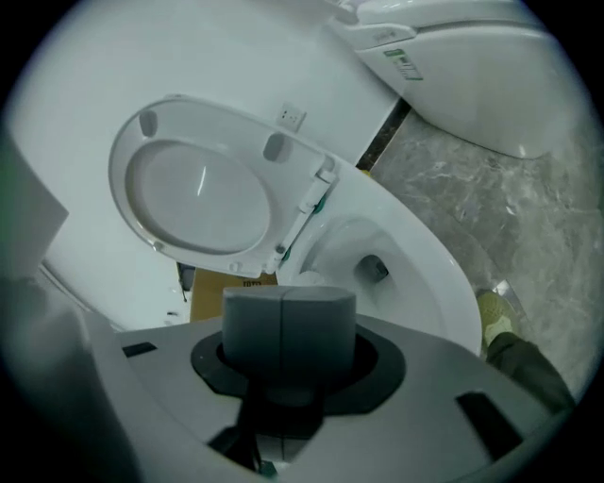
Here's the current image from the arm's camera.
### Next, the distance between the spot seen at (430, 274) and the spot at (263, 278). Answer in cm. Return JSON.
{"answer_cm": 58}

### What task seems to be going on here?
The gripper seems to be working at a toilet, perhaps handling its seat or lid.

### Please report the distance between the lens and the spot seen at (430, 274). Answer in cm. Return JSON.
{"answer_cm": 12}

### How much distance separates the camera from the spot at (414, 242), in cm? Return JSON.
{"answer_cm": 14}

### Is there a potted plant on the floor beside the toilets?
No, there is no potted plant to be seen there.

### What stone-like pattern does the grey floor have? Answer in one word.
Marbled

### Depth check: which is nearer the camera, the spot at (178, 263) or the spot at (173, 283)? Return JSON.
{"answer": "spot at (178, 263)"}

